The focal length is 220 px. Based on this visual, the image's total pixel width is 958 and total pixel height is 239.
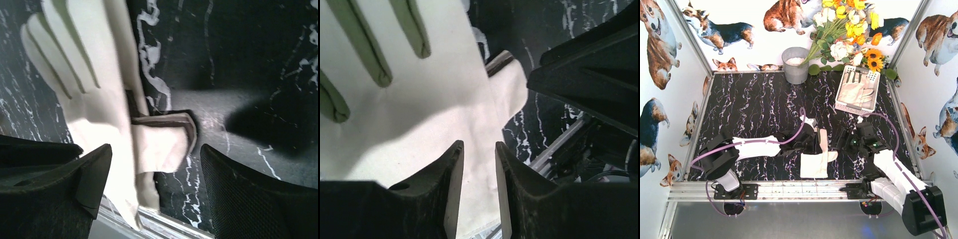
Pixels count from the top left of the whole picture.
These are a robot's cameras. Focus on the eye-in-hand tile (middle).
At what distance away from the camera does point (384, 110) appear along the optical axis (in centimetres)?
15.5

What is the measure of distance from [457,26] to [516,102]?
0.095 meters

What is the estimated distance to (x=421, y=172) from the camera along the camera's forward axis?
0.302 ft

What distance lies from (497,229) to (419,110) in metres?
0.197

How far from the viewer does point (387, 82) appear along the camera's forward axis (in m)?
0.150

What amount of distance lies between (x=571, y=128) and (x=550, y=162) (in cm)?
5.8

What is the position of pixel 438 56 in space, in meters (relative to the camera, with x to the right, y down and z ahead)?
(-0.029, -0.045, 0.159)

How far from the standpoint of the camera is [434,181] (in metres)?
0.080

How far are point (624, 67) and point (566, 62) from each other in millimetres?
32

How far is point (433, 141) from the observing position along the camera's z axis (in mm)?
181

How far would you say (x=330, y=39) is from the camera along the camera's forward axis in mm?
126

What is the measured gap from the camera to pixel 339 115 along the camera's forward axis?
0.141m

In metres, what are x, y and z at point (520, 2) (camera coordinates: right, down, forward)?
(0.041, -0.114, 0.216)

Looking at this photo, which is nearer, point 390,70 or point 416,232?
point 416,232

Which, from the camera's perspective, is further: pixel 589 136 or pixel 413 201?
pixel 589 136

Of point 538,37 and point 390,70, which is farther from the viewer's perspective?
point 538,37

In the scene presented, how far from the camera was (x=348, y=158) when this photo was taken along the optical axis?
15.0cm
